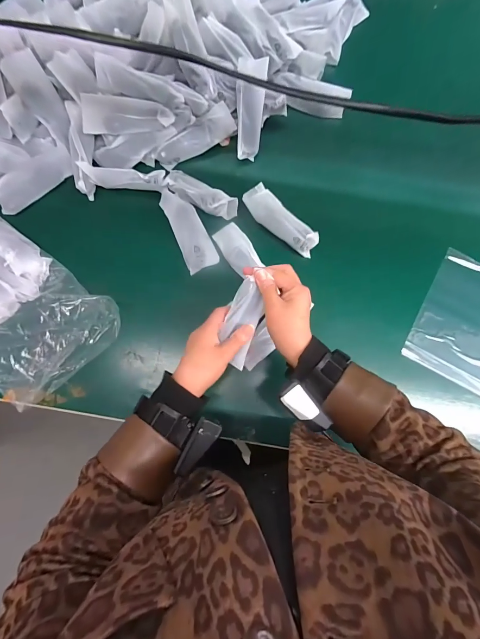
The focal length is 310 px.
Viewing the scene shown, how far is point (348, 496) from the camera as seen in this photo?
0.231 m

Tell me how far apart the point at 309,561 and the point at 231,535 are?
0.167ft

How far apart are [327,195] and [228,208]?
0.788 feet

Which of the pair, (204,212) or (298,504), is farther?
(204,212)

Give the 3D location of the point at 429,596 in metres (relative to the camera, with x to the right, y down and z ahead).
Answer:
(0.099, 0.145, 0.163)

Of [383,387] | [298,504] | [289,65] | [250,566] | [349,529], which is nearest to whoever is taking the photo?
[250,566]

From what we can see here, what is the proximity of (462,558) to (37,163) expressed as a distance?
737 millimetres

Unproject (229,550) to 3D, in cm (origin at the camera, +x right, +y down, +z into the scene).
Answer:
(-0.6, 14.5, 19.5)

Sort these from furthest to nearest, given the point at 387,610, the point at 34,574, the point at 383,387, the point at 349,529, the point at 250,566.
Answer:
1. the point at 383,387
2. the point at 34,574
3. the point at 349,529
4. the point at 250,566
5. the point at 387,610

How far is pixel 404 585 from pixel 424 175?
66.9cm

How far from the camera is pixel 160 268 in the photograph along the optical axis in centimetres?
66.1

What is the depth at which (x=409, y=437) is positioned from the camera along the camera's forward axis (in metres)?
0.328

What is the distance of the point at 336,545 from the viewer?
0.650ft

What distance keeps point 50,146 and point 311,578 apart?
0.693 m

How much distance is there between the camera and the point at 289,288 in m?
0.394

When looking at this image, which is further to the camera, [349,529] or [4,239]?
[4,239]

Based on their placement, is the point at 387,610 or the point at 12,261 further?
the point at 12,261

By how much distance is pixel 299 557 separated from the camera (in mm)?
196

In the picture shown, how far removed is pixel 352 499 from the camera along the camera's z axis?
0.748ft

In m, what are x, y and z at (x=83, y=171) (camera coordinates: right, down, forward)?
(-0.267, -0.253, 0.532)

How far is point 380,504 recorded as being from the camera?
22.1 centimetres

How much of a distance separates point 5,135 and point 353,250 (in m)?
0.654

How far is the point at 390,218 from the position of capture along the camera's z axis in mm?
613
